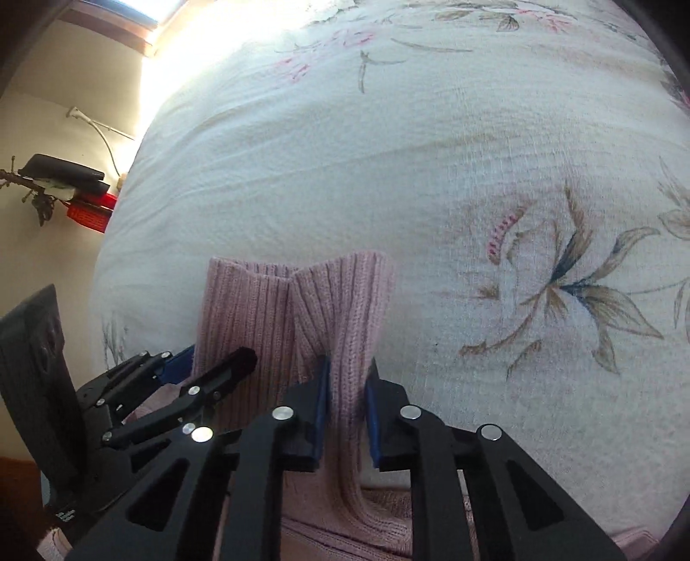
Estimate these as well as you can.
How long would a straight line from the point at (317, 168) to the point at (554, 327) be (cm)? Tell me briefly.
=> I get 15.5 centimeters.
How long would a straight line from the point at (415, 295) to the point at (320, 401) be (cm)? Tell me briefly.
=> I get 6.2 centimeters.
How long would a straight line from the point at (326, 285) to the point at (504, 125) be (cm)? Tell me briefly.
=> I get 12.5 centimeters.
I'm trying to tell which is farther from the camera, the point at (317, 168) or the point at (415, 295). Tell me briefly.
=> The point at (317, 168) is farther.
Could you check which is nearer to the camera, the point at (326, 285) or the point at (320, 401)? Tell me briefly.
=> It's the point at (320, 401).
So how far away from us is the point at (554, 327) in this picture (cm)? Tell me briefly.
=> Depth: 8.1 centimeters.
